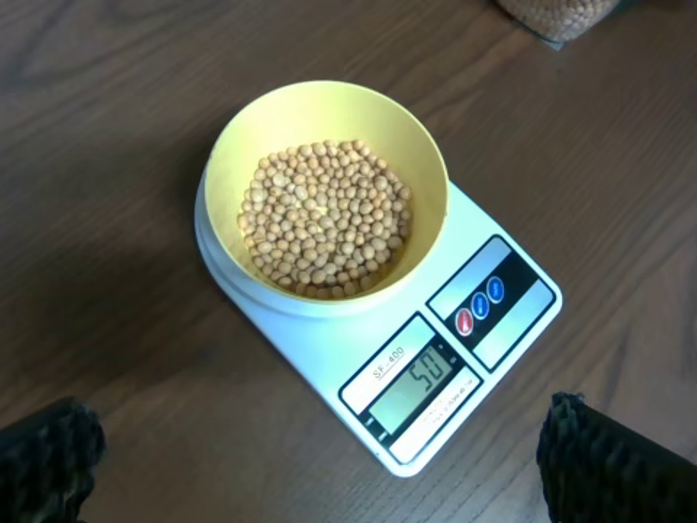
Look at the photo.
Between the spot at <333, 276> and the spot at <655, 25>, the nearer to the camera turns out to be the spot at <333, 276>.
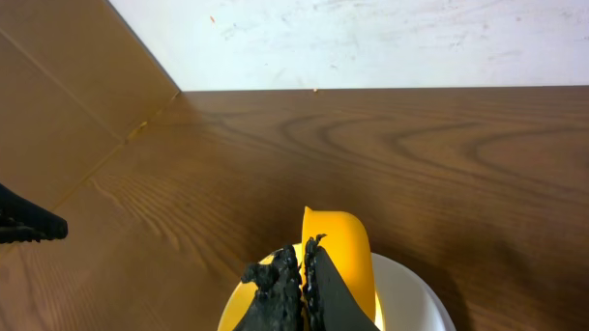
Between the spot at <234, 76> and the spot at <265, 298>, the nearer to the camera turns out to be the spot at <265, 298>.
